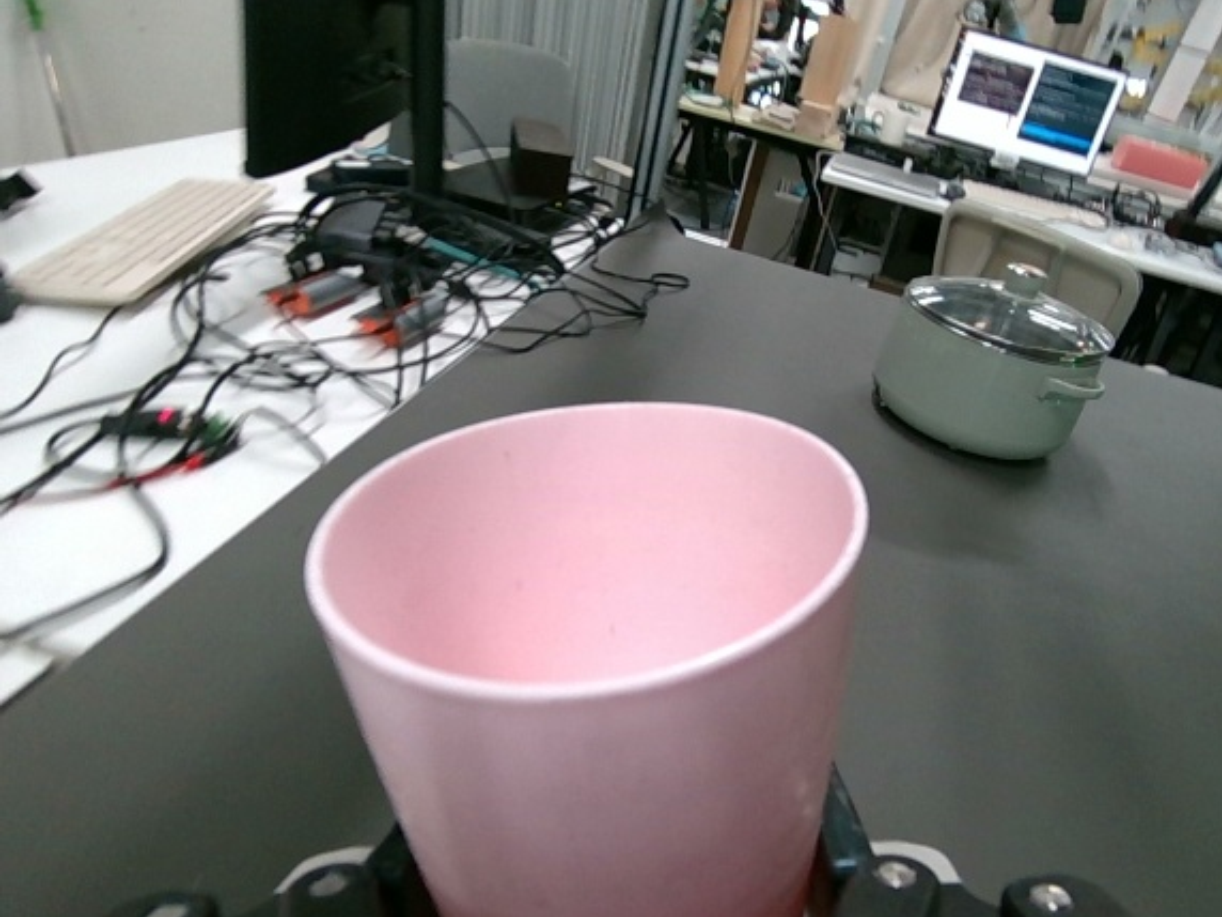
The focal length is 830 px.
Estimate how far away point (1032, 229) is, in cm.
157.7
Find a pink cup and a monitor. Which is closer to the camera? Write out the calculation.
Pink cup: pixel (582, 608), depth ≈ 14.7 cm
Monitor: pixel (1028, 103), depth ≈ 253.2 cm
Depths: 14.7 < 253.2
Closer to the camera: pink cup
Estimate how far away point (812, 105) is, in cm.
266.5
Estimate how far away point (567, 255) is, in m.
1.21
